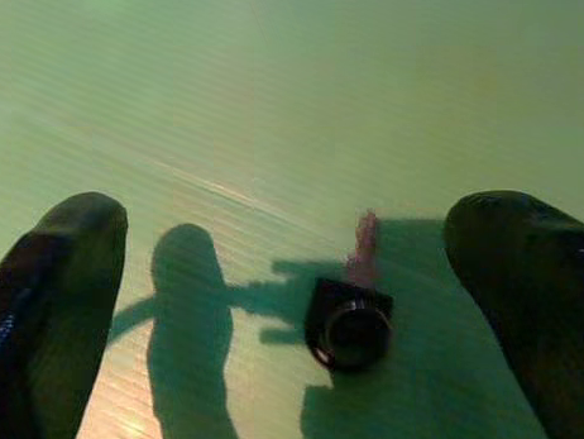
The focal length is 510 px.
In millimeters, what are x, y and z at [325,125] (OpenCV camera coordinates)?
(9, -26, 139)

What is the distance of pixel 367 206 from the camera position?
13.1 cm

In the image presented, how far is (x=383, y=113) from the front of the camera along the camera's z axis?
141mm

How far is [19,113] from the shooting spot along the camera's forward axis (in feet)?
0.450

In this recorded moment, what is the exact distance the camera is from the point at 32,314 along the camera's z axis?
6.2 cm

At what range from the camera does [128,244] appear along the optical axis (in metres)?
0.127

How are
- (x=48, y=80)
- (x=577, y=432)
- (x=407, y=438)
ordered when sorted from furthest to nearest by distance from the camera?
(x=48, y=80) → (x=407, y=438) → (x=577, y=432)

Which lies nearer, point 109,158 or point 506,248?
point 506,248

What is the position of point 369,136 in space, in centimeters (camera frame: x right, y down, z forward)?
(2.1, -2.3, 13.8)

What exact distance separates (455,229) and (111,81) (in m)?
0.102

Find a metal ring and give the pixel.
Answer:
(350, 329)

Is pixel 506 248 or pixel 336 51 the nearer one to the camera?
pixel 506 248

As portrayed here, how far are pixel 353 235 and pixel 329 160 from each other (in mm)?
22

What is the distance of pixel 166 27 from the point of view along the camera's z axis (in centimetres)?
14.8

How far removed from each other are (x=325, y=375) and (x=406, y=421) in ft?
0.064

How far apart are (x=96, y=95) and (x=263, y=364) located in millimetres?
87

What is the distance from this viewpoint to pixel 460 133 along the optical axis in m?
0.139

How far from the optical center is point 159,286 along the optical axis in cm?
12.4
